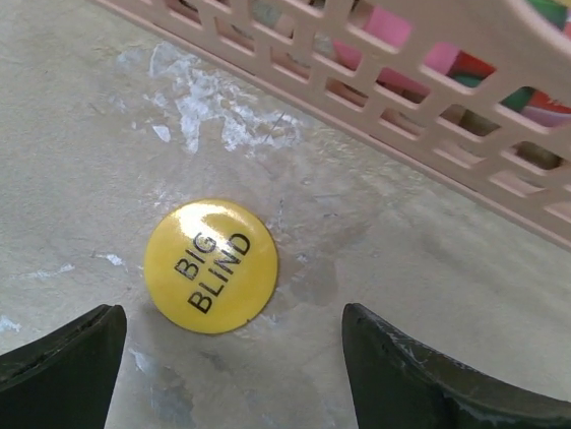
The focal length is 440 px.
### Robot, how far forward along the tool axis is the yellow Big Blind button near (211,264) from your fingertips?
2.1 centimetres

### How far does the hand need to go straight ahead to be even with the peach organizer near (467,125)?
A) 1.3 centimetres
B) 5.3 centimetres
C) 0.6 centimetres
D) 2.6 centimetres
D)

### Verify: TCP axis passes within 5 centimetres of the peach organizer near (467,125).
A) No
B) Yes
A)

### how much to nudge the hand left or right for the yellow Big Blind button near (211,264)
left 0.8 centimetres

